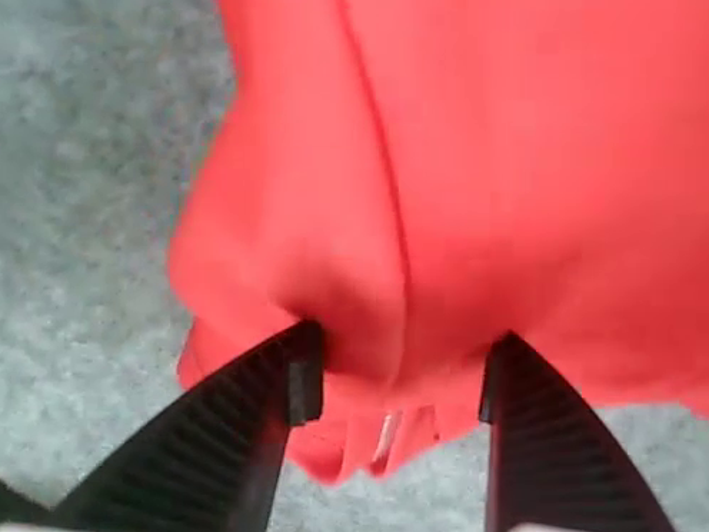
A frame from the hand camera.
Estimate depth: point (672, 160). Answer in cm. Leave out the unit. -> 11
Quick one: depth of point (495, 249)? Answer in cm. Leave out the unit. -> 13
distance from camera to point (616, 308)? Answer in cm. Leave out the unit. -> 14
From where this photo was taken, how far away is point (147, 73)? Answer in cm. Leave out the unit. -> 12
camera to point (556, 139) distance pls
Answer in cm. Leave out the unit. -> 11
